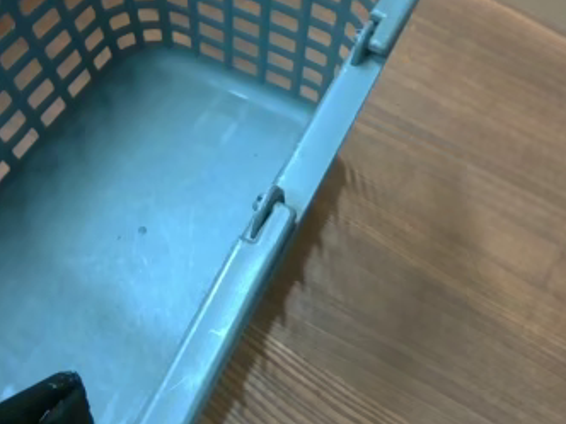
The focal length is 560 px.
What is the depth value of the point at (154, 53)?
A) 93.7cm
B) 57.8cm
B
How far apart, point to point, are the point at (154, 53) and the point at (358, 89)?
A) 19.7cm
B) 39.2cm
C) 5.0cm
D) 9.9cm
B
Say how far the point at (31, 63) is from the point at (164, 145).
A) 12.7cm
B) 19.3cm
A
Which sits further from the lens, the point at (31, 63) or the point at (329, 138)?
A) the point at (31, 63)
B) the point at (329, 138)
A
So how far is the point at (329, 138) from the point at (152, 135)?
A) 22.4cm
B) 35.0cm
B
Depth check: which is nearer the camera, the point at (358, 89) or the point at (57, 281)?
A) the point at (358, 89)
B) the point at (57, 281)
A
Can you tell how far the point at (164, 145) is from the camera?
A) 53.7cm
B) 28.9cm
A
How far away does the point at (152, 135) sit from the point where this was shot?
A) 27.9cm
B) 54.1cm
B
